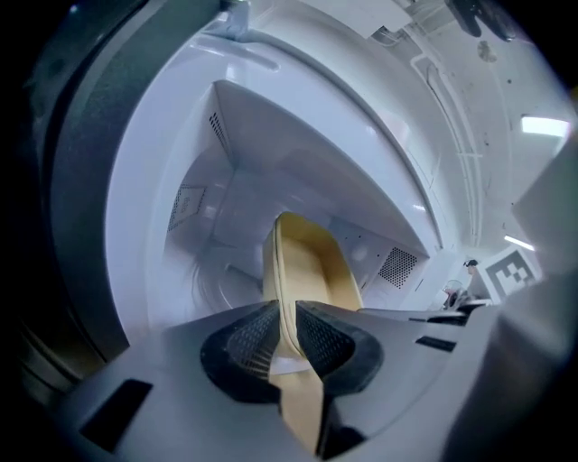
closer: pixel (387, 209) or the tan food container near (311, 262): Pixel (387, 209)
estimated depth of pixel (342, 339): 6 cm
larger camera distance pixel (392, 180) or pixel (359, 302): Pixel (359, 302)
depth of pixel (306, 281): 16 cm
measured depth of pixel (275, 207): 32 cm
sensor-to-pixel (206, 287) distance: 17 cm
